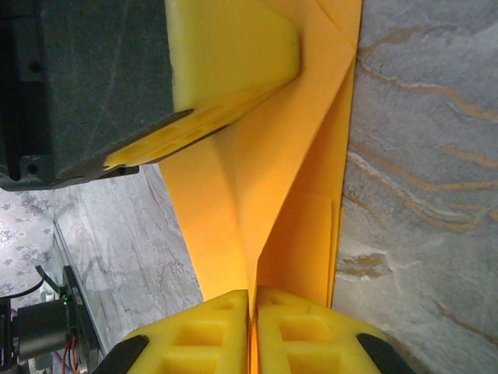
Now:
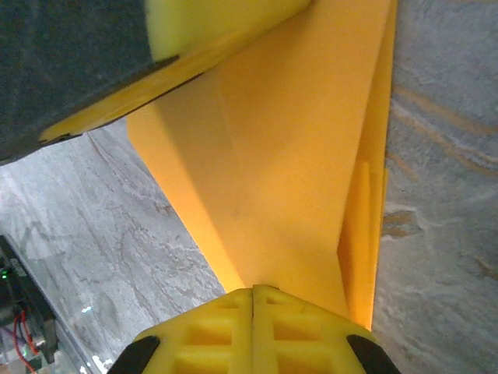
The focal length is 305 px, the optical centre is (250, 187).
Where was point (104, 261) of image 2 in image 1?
[146, 293]
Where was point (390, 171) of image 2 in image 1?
[365, 219]
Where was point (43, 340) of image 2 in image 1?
[86, 369]
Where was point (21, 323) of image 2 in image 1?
[70, 350]
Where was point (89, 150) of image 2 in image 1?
[146, 194]
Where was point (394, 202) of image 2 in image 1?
[369, 246]
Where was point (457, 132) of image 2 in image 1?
[412, 189]
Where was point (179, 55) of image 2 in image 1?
moved
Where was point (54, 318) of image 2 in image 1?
[98, 347]
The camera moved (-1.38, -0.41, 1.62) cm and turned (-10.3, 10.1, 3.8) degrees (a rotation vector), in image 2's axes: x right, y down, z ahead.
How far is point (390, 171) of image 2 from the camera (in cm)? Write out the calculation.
In image 1: (365, 219)
Lens distortion: small
Without the rotation = (365, 219) rotated by (10.3, -10.1, -3.8) degrees = (307, 158)
Disparity in x = 307 − 390 = -83 px
Pixels from centre = 307 − 250 = 57 px
Depth = (focal length × move right − pixels from centre × move ahead) / disparity = (305 × (-1.38) − 57 × 1.62) / (-83) = (-420.9 − 92.34) / (-83) = -513.24 / (-83) = 6.2 cm
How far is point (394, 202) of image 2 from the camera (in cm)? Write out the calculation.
In image 1: (369, 246)
Lens distortion: small
Without the rotation = (369, 246) rotated by (10.3, -10.1, -3.8) degrees = (311, 183)
Disparity in x = 311 − 394 = -83 px
Pixels from centre = 311 − 250 = 61 px
Depth = (focal length × move right − pixels from centre × move ahead) / disparity = (305 × (-1.38) − 61 × 1.62) / (-83) = (-420.9 − 98.82) / (-83) = -519.72 / (-83) = 6.3 cm
